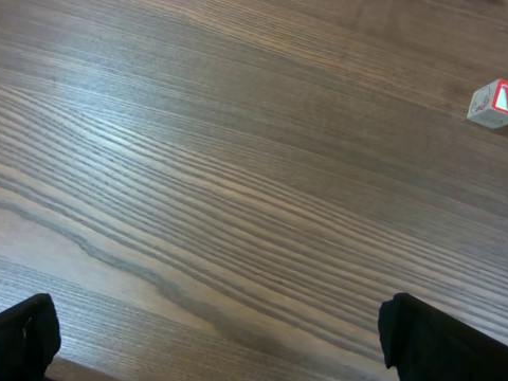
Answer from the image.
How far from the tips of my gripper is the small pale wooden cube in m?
0.337 meters
